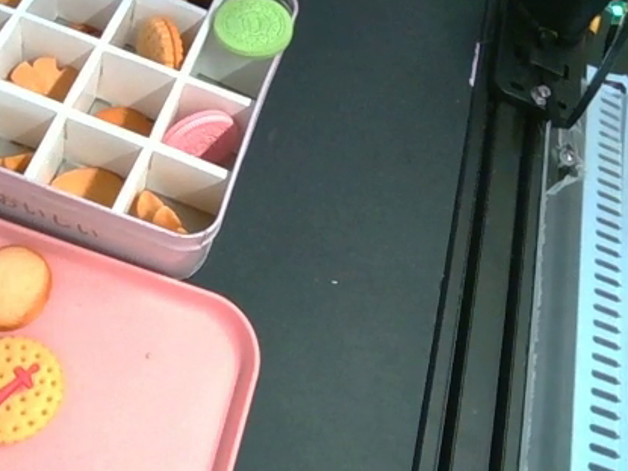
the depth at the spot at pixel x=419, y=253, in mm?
About 405mm.
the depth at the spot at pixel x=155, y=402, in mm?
About 319mm.
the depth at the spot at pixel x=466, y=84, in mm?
About 478mm.
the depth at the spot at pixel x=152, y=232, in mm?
About 301mm.
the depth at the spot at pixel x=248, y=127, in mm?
About 332mm.
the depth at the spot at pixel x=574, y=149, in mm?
About 476mm.
